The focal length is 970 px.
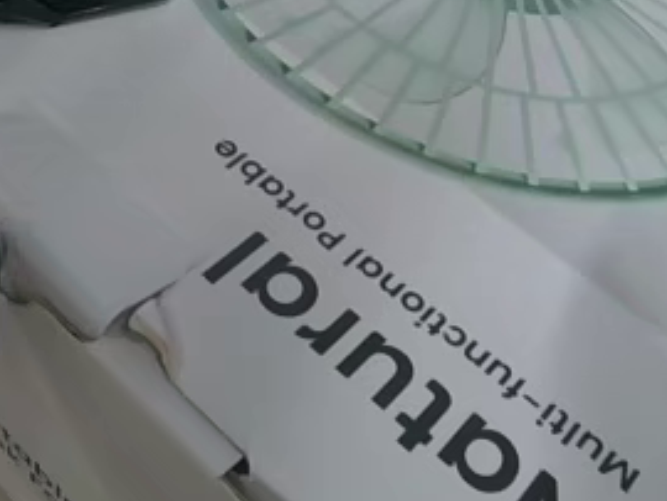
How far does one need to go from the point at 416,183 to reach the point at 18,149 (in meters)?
0.049

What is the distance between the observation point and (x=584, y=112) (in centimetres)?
14.1

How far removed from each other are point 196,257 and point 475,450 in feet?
0.122

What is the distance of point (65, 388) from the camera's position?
11.8 centimetres

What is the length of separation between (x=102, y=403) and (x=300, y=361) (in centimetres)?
2.3

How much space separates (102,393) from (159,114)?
0.036 metres

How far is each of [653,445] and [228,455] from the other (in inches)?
1.84

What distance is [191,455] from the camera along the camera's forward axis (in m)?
0.103

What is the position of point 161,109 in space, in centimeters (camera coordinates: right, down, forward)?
(-2.2, -1.8, 12.4)

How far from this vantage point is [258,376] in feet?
0.352

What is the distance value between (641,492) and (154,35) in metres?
0.081

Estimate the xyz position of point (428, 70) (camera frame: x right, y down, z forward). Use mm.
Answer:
(13, -25, 139)

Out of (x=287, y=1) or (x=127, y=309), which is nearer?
(x=127, y=309)

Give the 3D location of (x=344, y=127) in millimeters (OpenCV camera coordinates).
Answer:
(1, -16, 129)

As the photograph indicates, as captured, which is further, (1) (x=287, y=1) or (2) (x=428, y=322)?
(1) (x=287, y=1)

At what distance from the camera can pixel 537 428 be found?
0.111 m

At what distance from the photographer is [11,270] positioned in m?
0.111

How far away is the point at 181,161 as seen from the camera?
121mm

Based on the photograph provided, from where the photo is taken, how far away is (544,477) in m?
0.108

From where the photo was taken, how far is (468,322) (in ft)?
0.383
